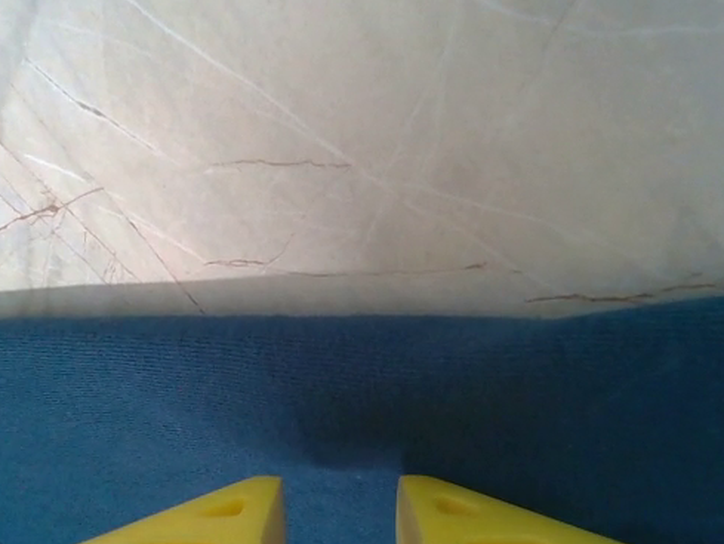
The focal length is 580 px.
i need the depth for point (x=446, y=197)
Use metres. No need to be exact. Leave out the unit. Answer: 0.08
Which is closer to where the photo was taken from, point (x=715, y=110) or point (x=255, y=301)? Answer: point (x=715, y=110)
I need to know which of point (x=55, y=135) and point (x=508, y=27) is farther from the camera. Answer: point (x=55, y=135)
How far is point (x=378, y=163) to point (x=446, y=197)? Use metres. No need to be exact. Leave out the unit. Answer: 0.01
